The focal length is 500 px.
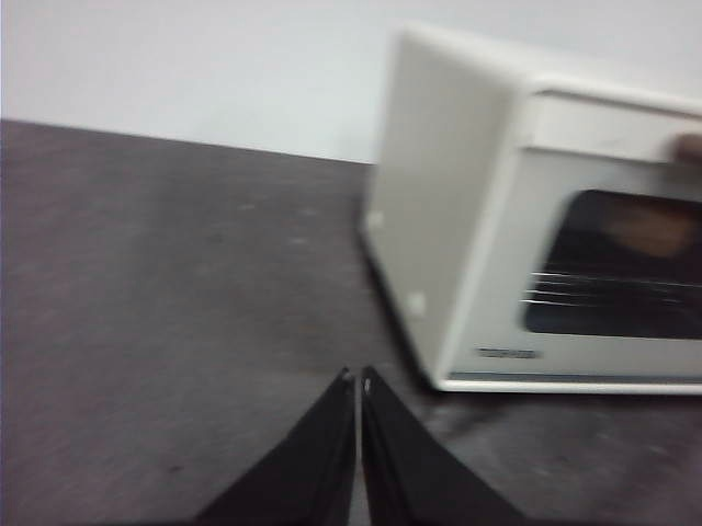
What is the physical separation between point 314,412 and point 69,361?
26.3 cm

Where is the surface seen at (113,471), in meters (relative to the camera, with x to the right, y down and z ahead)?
(-0.119, 0.101, 0.242)

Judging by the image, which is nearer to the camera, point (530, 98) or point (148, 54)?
point (530, 98)

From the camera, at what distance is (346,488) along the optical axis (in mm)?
98

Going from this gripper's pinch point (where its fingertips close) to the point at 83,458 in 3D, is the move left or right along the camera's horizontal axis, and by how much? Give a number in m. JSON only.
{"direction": "left", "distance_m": 0.136}

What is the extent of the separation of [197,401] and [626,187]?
0.846ft

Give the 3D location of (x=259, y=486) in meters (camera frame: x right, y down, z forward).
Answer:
(-0.015, 0.033, 0.073)

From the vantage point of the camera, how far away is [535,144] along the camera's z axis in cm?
22.5

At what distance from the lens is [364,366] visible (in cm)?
34.3

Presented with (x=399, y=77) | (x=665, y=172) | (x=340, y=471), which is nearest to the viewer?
(x=340, y=471)

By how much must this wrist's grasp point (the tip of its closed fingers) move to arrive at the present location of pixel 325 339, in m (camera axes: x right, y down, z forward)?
(-0.026, 0.025, 0.239)

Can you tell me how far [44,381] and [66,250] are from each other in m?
0.155

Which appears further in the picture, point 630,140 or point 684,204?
point 684,204

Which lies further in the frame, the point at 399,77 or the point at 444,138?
the point at 399,77

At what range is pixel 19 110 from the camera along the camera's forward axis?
0.630 m

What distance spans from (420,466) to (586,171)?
20.2 centimetres

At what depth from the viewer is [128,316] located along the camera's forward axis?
347 millimetres

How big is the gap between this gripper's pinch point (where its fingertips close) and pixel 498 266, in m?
0.154

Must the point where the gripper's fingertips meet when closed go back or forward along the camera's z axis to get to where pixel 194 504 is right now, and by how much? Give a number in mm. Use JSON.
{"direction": "forward", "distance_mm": 112}

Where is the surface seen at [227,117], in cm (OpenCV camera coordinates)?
(-18.0, -19.9, 68.0)

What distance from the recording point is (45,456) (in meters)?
0.243

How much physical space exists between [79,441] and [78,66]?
53.5cm

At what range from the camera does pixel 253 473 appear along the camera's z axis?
0.077 metres

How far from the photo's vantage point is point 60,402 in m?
0.272

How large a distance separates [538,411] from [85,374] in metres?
0.284

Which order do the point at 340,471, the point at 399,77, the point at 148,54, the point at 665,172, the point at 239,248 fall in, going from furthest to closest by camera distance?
the point at 148,54
the point at 239,248
the point at 399,77
the point at 665,172
the point at 340,471

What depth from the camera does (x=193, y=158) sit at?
64.1 cm
